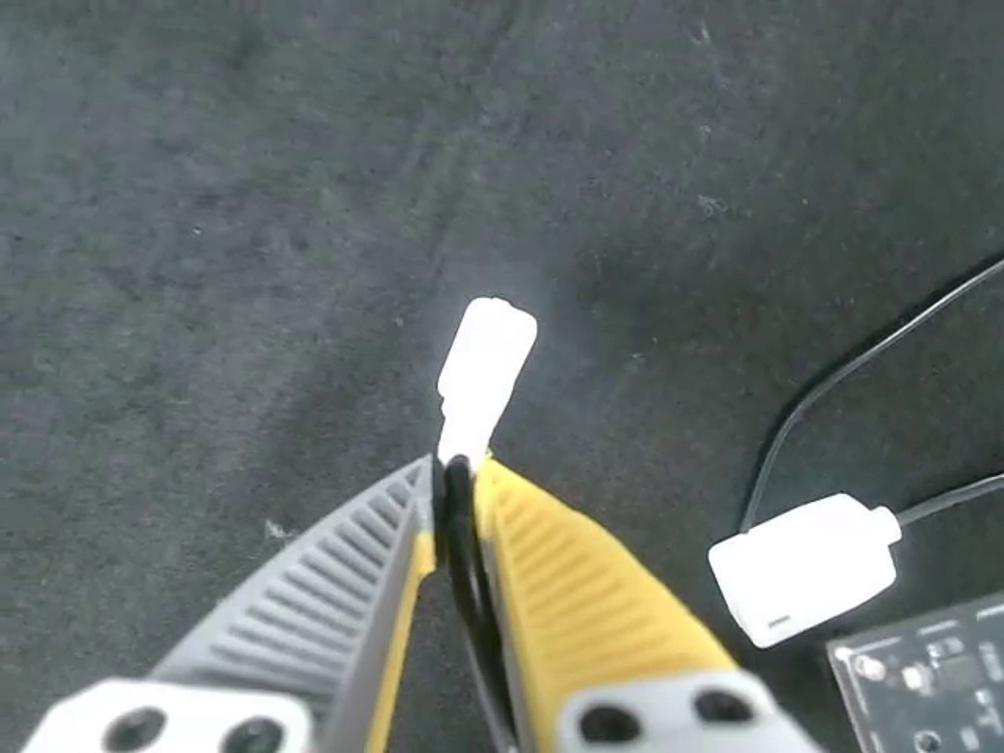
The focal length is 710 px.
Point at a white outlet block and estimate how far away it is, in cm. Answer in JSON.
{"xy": [803, 570], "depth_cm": 21.9}
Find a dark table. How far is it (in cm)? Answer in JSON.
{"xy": [189, 190], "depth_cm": 18.5}
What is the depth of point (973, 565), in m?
0.236
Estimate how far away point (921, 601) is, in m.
0.240
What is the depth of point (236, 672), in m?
0.082
